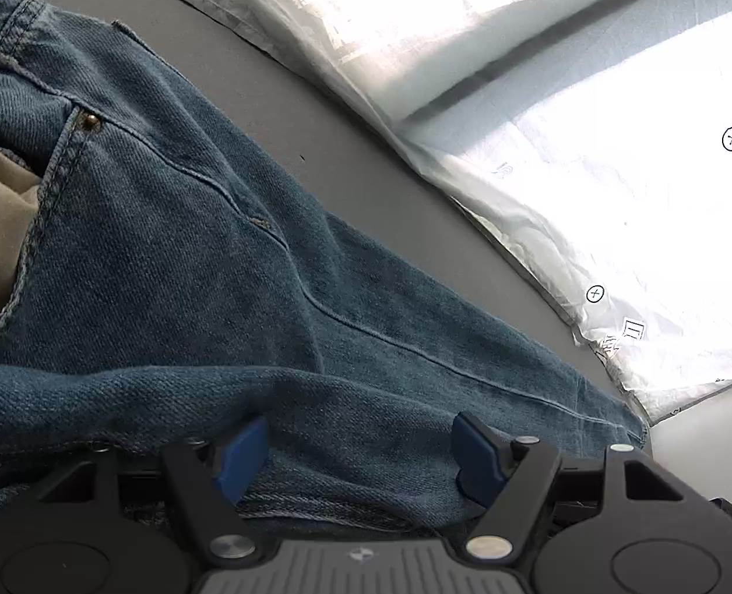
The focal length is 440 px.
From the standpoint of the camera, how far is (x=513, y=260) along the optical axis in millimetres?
455

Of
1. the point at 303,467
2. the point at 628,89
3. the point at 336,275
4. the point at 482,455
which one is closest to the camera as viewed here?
the point at 482,455

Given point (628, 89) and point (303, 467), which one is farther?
point (628, 89)

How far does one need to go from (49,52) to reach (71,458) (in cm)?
12.5

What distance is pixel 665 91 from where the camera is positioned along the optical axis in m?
0.261

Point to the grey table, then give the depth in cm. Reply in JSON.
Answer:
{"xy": [268, 68], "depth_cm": 28.0}

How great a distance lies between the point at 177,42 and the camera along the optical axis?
0.224m

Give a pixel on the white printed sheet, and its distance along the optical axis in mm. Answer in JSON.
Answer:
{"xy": [653, 219], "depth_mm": 378}

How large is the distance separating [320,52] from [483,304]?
253mm

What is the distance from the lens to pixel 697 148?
0.965 ft

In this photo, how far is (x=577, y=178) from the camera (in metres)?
0.361

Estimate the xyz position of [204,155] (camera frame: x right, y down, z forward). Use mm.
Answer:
(-60, -53, 146)

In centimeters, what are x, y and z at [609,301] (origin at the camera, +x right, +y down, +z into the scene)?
(34.1, 0.3, 53.5)

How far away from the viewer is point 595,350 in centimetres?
60.5

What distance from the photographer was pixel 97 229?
0.112 m

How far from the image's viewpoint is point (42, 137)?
95 mm

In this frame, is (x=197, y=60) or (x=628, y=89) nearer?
(x=197, y=60)

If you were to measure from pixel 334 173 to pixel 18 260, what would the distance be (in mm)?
225
